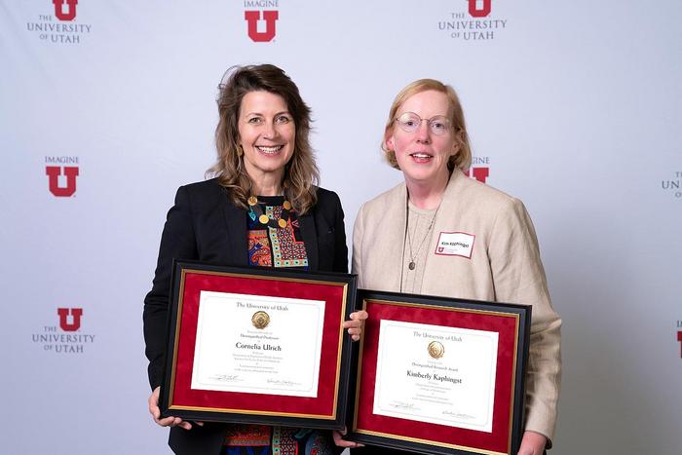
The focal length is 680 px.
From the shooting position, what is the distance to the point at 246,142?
7.25 ft

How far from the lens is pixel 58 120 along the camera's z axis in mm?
3750

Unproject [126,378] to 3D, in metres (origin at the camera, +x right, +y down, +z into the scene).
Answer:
(-1.20, 0.84, 3.79)

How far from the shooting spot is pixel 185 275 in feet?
6.17

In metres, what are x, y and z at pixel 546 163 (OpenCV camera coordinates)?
(1.10, -0.34, 3.62)

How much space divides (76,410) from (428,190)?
105 inches

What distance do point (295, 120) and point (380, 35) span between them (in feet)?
5.26

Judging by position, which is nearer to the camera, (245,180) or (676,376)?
(245,180)

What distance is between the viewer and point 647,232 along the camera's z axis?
3.63 meters

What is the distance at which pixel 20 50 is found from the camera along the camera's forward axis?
12.2 ft

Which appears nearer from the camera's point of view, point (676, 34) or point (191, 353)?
point (191, 353)

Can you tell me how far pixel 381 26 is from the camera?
12.1 ft

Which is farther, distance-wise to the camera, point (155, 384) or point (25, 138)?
point (25, 138)

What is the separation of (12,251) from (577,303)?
3.11 meters

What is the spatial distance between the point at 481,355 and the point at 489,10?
2384mm

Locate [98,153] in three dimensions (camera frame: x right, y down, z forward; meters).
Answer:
(-1.34, -0.41, 3.75)

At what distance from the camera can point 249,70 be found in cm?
221

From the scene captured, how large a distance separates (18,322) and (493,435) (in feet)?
9.66

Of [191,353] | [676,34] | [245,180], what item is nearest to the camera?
[191,353]

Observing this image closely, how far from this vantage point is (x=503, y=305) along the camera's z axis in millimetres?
1831

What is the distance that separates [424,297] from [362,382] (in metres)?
0.31

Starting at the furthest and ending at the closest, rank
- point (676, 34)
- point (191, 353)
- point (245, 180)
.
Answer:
point (676, 34), point (245, 180), point (191, 353)

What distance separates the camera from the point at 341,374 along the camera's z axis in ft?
6.27
